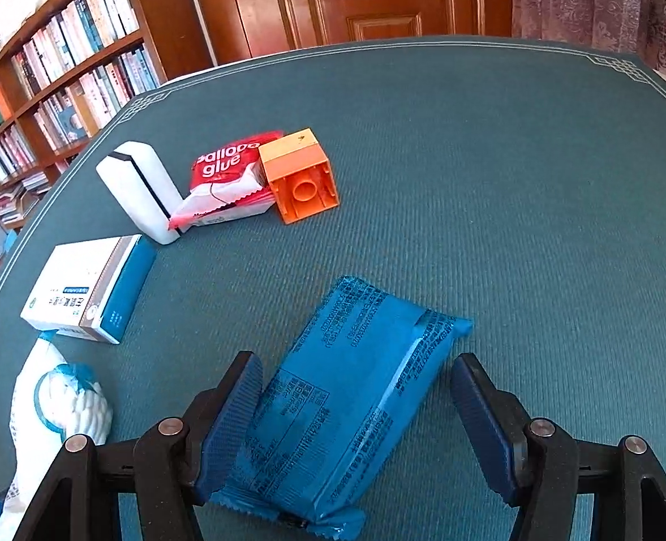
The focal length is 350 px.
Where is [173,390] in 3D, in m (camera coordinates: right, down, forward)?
(-0.073, 0.054, 0.141)

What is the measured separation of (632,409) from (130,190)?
0.26 metres

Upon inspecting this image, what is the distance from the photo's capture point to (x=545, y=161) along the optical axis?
0.18 meters

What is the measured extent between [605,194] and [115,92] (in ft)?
3.86

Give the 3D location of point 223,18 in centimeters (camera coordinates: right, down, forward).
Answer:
(-32.4, -70.6, 76.3)

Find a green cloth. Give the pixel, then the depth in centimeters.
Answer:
(524, 222), 15.7 centimeters

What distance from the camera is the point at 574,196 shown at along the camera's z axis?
15.9cm

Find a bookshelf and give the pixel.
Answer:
[43,97]

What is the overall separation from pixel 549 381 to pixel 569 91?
26.9cm

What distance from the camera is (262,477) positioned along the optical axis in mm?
96

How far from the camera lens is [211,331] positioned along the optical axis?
0.514 feet

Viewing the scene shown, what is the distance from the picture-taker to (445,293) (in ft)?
0.47

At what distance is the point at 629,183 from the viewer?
0.16 metres

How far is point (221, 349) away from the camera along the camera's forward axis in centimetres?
14.9

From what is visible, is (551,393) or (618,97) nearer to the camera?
(551,393)

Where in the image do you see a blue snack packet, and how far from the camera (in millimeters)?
(343, 403), 103 millimeters

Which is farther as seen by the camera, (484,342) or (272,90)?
(272,90)

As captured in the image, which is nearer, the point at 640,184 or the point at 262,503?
the point at 262,503

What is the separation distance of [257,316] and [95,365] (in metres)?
0.10

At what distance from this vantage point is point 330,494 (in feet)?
0.29
